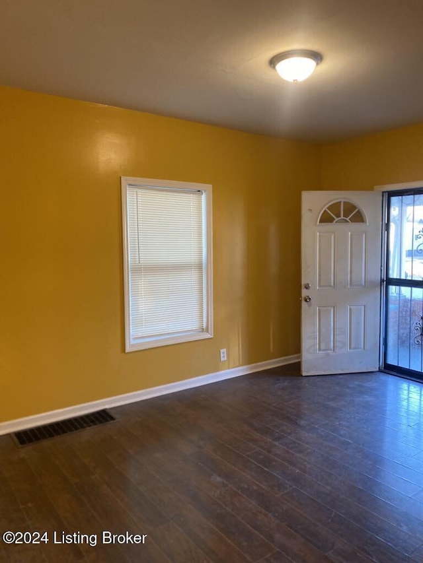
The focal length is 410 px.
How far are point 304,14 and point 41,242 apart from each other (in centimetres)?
240

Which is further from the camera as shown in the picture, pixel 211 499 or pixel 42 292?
pixel 42 292

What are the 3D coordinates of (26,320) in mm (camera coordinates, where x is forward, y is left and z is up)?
(3242, 1447, -305)

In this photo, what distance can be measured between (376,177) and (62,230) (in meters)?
3.36

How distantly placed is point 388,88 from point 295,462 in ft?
9.36

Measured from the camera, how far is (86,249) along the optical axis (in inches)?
138

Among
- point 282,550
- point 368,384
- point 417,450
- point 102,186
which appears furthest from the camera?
point 368,384

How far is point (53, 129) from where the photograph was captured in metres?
3.28

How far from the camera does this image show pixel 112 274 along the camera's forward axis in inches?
144

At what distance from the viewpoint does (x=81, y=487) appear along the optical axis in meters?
2.51

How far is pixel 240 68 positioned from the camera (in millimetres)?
2779

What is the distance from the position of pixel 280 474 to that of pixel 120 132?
2.98m

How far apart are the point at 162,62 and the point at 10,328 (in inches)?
87.5

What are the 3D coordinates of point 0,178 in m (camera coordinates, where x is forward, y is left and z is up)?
(3.09, 1.57, 0.77)

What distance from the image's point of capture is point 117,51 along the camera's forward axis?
2.52 meters

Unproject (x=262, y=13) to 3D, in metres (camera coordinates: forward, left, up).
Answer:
(2.11, -0.26, 1.37)

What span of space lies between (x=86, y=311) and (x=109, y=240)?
2.11 ft

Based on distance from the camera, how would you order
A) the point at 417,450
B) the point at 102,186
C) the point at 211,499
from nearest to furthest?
the point at 211,499, the point at 417,450, the point at 102,186

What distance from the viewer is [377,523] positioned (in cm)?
216

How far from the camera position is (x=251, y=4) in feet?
6.65

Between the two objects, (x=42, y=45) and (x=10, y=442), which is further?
(x=10, y=442)

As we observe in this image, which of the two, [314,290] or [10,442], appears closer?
[10,442]

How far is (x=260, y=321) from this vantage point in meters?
4.74
